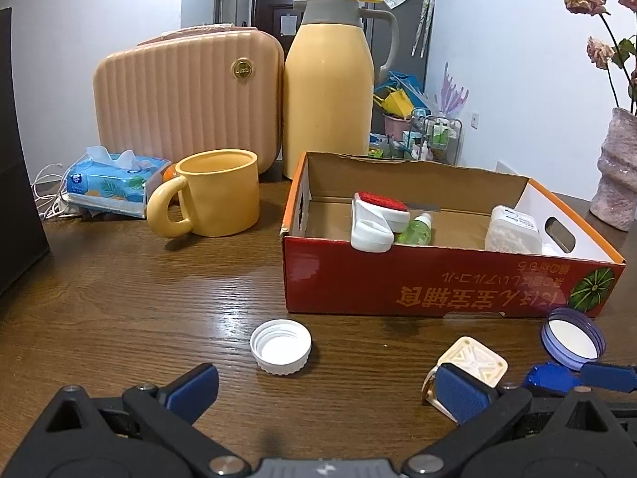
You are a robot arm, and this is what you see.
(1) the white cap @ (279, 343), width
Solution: Approximately 4.1 centimetres.
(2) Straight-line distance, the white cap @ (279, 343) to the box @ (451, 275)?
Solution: Approximately 13.5 centimetres.
